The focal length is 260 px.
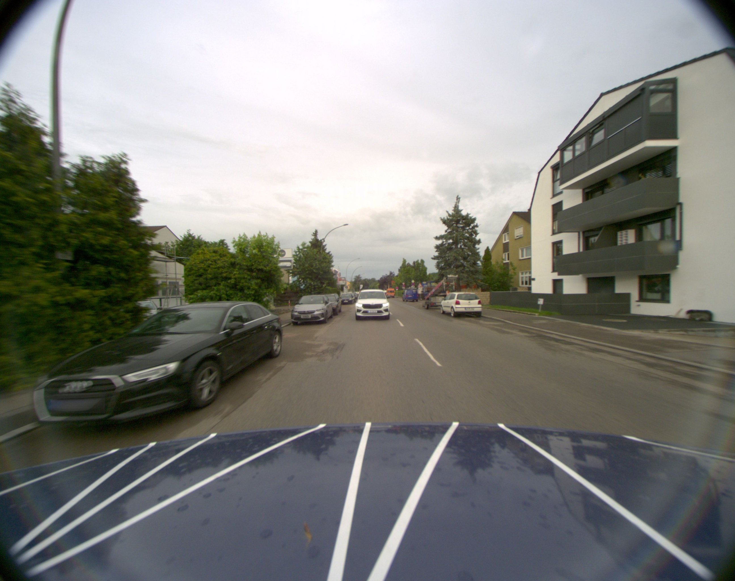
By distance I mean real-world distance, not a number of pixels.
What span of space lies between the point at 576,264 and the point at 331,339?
15485mm

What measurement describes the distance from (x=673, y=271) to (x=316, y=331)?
16.4 metres

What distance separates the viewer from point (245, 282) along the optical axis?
13.1 m

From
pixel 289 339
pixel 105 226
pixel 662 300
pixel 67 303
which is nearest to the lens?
pixel 67 303

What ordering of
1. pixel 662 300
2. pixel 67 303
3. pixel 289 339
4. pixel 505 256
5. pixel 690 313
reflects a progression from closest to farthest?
1. pixel 67 303
2. pixel 289 339
3. pixel 690 313
4. pixel 662 300
5. pixel 505 256

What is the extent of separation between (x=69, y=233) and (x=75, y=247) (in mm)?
357

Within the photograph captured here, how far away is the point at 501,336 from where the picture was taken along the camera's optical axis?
30.9 ft

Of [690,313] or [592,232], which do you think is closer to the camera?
[690,313]

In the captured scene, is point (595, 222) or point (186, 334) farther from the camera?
point (595, 222)

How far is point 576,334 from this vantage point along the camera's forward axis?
30.4ft

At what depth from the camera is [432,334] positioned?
9.77m

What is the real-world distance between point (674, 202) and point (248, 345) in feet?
58.9

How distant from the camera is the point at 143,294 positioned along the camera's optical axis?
6.39 metres

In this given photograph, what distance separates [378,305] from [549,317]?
889cm

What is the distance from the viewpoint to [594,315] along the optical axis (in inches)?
539

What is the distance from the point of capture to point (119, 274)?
5.85m

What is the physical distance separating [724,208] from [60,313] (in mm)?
20719

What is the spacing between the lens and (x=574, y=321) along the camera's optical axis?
39.5ft

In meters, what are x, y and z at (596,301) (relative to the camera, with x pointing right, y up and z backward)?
(12.12, -0.46, -13.75)

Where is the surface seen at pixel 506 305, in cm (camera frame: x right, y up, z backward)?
(1038, -95, -1951)

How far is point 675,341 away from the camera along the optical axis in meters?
8.01

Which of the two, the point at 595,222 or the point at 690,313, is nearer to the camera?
the point at 690,313

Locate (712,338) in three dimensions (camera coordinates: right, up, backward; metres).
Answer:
(12.01, -1.58, -9.03)
